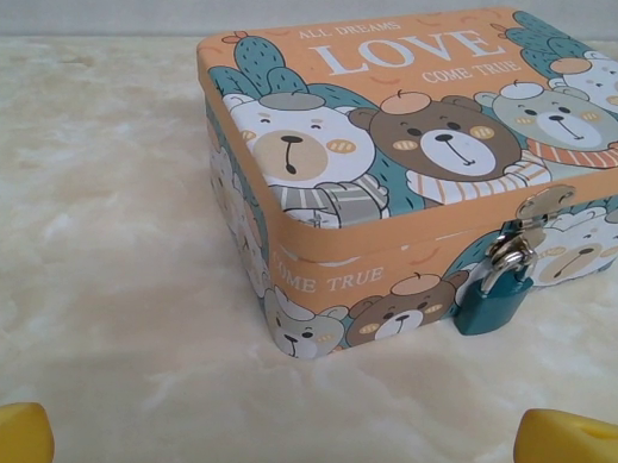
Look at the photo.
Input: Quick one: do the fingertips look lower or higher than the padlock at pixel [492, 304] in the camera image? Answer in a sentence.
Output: In the camera image, the fingertips appear lower than the padlock at pixel [492, 304].
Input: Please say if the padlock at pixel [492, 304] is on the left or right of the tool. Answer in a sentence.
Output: In the photo, the padlock at pixel [492, 304] is found to the right of the gripper.
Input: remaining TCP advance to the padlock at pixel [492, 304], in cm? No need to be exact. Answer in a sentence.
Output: Along the tool axis, the padlock at pixel [492, 304] sits beyond the tool tip by 8 centimeters.
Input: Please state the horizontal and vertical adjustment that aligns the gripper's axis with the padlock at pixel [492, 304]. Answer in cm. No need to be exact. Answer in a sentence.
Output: To line the gripper up with the padlock at pixel [492, 304] in its own frame, it should move 8 centimeters right and 2 centimeters down.
